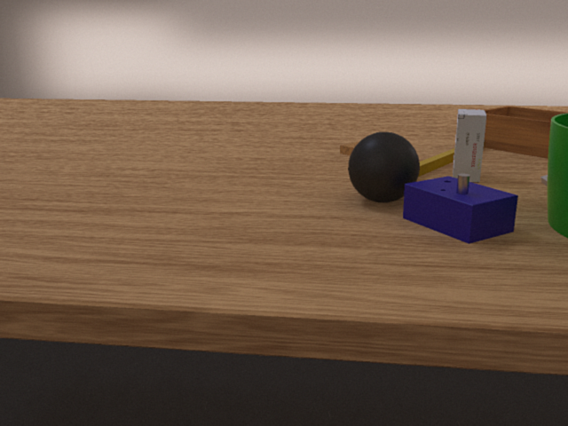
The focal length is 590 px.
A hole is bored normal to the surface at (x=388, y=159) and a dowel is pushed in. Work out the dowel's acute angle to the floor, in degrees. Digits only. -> 26
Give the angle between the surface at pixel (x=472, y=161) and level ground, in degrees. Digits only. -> 90
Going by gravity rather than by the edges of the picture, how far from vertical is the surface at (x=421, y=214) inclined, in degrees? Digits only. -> 0
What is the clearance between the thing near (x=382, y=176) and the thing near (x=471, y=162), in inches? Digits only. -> 3.3
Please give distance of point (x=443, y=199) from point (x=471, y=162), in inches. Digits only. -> 7.0
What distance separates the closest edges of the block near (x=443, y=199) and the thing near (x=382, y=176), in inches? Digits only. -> 0.6
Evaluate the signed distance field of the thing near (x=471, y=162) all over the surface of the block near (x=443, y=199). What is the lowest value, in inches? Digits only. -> 4.2
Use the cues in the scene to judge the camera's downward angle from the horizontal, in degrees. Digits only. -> 18
